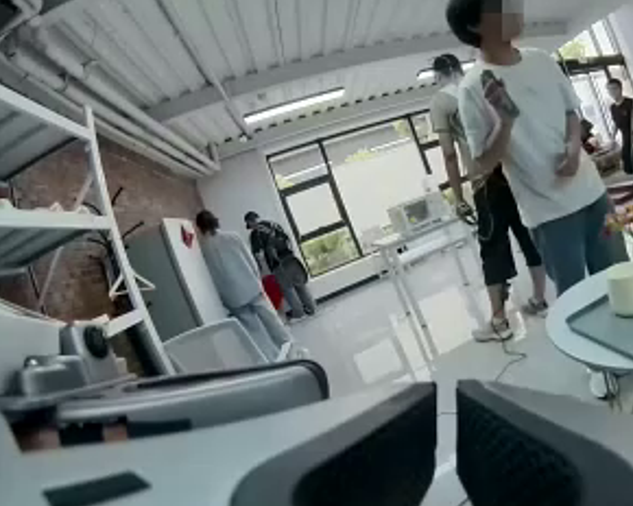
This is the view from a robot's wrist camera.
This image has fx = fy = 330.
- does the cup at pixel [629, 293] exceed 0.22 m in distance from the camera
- yes
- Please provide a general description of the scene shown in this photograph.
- The photograph shows a tilted view of a bright indoor room with a glossy pale floor, large windows and a ribbed ceiling with exposed pipes. Several people are standing about the room, among white shelving, tables and a tall cabinet. Two dark gripper fingers are visible at the bottom edge.
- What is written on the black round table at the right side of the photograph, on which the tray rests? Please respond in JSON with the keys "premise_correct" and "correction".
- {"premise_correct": false, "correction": "The round table at the right is white or pale rather than black, and no writing is discernible on it."}
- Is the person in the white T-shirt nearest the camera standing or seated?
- Standing.
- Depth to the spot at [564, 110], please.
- About 0.83 m from the camera.
